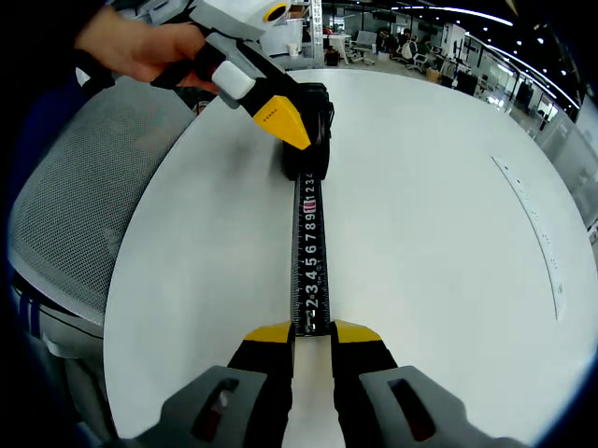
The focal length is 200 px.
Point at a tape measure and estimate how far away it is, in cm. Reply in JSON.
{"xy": [310, 307], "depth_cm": 11.6}
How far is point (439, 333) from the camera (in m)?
0.110
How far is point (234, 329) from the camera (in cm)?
12.6
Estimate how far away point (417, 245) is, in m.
0.149
